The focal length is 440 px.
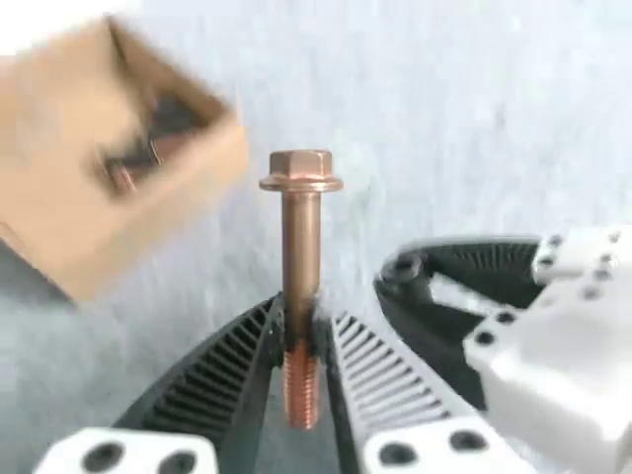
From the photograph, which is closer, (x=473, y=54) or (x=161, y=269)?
(x=161, y=269)

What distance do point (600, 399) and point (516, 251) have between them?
0.234 ft

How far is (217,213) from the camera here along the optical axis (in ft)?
0.991

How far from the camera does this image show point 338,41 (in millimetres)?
379

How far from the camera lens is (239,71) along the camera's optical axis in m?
0.359

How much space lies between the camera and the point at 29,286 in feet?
0.901

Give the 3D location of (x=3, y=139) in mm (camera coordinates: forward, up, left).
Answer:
(319, 69, 224)

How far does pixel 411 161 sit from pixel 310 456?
20.8 centimetres

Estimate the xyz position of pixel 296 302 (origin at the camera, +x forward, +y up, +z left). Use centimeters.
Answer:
(12.8, -1.9, 0.6)

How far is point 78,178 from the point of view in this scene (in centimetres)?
30.9

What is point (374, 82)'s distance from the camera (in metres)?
0.360

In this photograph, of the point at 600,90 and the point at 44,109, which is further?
the point at 600,90

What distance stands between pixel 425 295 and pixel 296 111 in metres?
0.212

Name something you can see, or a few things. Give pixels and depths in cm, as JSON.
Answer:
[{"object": "copper bolt", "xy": [299, 247], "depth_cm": 12.4}]

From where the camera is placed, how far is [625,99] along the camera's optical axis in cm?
36.9

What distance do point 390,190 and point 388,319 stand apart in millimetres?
152

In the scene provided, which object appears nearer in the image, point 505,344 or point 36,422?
point 505,344

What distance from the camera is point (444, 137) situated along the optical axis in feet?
1.113
